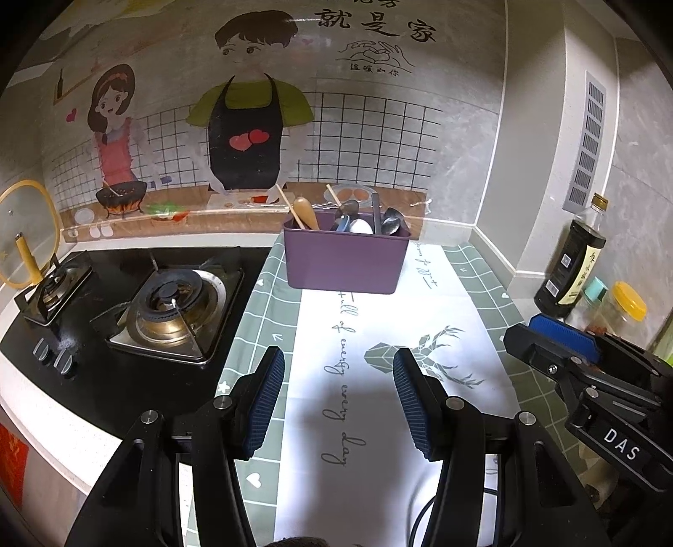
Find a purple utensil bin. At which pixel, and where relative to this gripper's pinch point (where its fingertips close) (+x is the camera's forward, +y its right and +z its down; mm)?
(345,261), offset (252, 11, -69)

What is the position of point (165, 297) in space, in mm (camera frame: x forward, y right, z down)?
(319, -253, 19)

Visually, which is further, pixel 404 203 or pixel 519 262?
pixel 404 203

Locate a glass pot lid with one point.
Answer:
(25, 236)

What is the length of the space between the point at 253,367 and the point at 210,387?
0.059 m

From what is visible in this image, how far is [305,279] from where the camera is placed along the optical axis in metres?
0.404

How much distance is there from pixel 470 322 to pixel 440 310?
0.056 meters

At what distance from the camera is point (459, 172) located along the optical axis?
1.610 feet

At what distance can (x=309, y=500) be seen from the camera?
17.4 cm

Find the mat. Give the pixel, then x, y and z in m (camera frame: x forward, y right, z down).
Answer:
[379, 320], at (0.373, 0.060, 0.053)

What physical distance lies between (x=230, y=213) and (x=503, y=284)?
0.599 meters

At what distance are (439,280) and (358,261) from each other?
0.183 m

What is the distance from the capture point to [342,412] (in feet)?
0.839

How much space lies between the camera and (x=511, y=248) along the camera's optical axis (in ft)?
1.407

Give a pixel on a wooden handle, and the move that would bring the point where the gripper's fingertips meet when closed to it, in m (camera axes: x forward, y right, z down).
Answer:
(306, 213), offset (0.276, -0.051, -0.150)

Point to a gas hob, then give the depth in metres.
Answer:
[168,303], 0.321 metres

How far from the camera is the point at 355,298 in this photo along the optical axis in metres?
0.409

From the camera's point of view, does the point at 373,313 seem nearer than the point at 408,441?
No

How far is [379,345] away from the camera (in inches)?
13.28

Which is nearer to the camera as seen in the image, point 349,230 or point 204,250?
point 349,230

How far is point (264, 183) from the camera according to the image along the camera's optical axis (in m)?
0.505

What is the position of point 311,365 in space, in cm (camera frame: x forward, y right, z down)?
(30.5, -3.2, 10.0)
